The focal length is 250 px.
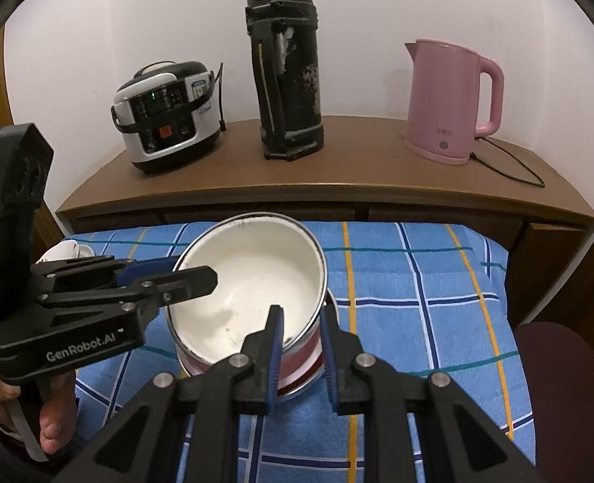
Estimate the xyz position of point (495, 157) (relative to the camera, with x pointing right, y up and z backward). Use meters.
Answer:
(0.483, 0.212, -0.435)

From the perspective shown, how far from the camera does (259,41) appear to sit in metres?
0.27

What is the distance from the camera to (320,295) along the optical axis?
13.0cm

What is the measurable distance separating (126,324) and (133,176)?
1.670 feet

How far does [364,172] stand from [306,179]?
0.09 meters

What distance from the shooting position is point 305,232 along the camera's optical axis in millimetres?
162

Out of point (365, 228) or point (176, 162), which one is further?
point (176, 162)

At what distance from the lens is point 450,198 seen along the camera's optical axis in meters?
0.33

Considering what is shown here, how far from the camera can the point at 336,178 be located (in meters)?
0.35

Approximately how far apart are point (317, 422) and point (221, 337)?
108mm

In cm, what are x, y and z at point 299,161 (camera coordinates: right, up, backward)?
(0.4, 13.5, -40.4)

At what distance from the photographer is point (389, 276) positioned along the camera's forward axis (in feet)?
0.89

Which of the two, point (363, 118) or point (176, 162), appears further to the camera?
point (363, 118)

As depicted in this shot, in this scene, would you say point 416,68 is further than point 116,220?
No

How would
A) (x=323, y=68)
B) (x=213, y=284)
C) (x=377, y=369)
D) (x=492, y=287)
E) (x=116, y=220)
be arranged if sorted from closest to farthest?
1. (x=377, y=369)
2. (x=213, y=284)
3. (x=492, y=287)
4. (x=116, y=220)
5. (x=323, y=68)

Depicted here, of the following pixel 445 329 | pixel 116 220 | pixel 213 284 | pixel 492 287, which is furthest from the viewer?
pixel 116 220

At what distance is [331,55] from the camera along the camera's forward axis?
0.52m

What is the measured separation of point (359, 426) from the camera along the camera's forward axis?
0.520 ft

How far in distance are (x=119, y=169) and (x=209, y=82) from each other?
35.2 centimetres

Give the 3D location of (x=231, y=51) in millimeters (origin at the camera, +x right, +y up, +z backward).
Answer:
(-181, 528, -519)

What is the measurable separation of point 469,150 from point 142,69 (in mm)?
658

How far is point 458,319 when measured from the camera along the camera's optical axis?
220 mm

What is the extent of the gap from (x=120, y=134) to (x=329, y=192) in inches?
30.46
